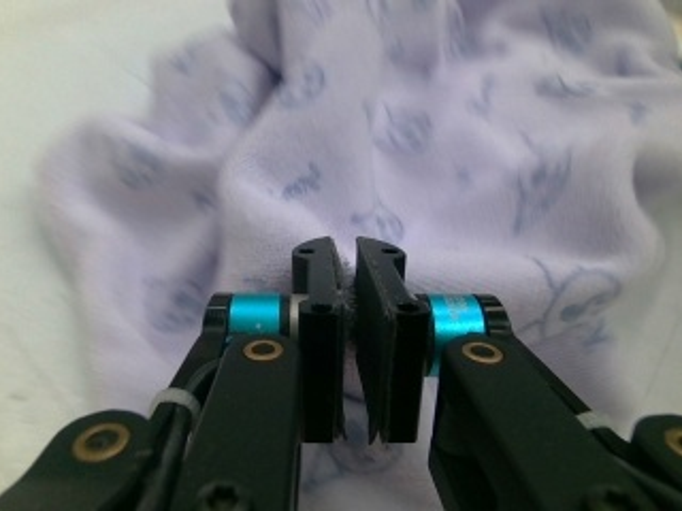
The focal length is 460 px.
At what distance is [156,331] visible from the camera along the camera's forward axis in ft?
0.456

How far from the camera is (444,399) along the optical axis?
7.5 centimetres

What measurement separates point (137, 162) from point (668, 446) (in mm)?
164

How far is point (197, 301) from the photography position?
0.488ft

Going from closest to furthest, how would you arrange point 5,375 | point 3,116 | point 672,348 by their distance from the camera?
point 5,375
point 672,348
point 3,116

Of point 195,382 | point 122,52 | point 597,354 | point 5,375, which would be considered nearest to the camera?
point 195,382

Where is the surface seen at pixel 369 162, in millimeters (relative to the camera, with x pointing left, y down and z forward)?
(-10, -33, 168)

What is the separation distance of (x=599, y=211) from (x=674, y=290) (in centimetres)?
8.3

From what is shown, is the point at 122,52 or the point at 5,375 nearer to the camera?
the point at 5,375

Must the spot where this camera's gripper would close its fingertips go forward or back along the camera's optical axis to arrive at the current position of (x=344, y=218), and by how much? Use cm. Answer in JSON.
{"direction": "forward", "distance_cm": 3.8}

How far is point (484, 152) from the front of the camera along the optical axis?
171 mm

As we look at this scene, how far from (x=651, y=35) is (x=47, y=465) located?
0.811ft

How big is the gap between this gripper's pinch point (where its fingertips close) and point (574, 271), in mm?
70

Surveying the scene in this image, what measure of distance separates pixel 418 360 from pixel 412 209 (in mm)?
92

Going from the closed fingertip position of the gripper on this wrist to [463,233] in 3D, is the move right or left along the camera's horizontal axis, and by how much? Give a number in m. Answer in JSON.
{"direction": "right", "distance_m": 0.041}

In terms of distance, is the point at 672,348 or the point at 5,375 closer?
the point at 5,375

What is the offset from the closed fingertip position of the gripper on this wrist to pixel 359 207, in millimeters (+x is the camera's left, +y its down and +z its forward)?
(-7, -24, 43)

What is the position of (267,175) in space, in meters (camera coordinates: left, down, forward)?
(0.024, -0.026, 0.148)

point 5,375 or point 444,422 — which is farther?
point 5,375

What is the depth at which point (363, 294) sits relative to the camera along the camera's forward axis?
9.6 centimetres

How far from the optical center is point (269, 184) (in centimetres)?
14.6

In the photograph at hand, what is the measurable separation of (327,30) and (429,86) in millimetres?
47

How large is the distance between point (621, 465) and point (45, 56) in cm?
31.2

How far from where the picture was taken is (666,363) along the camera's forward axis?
0.175 m

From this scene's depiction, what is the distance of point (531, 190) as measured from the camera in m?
0.157

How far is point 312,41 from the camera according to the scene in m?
0.167

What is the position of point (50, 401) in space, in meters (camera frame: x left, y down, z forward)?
(0.088, 0.044, 0.132)
